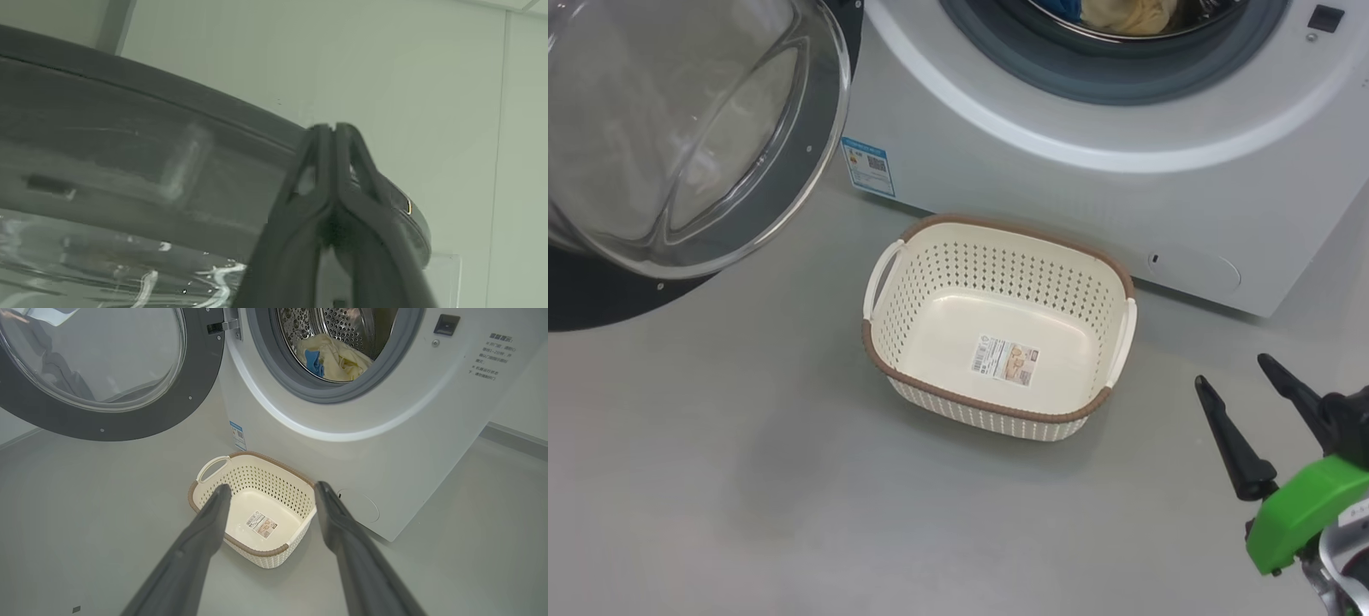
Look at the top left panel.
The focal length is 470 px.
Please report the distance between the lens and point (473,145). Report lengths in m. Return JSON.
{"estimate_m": 1.182}
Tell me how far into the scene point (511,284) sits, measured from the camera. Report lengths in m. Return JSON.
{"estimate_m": 1.160}
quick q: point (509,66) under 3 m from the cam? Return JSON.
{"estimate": true}
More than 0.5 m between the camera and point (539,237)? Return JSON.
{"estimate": true}
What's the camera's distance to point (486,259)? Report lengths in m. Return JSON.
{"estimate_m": 1.167}
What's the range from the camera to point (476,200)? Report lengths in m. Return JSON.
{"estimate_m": 1.175}
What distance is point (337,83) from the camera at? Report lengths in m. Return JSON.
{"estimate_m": 1.215}
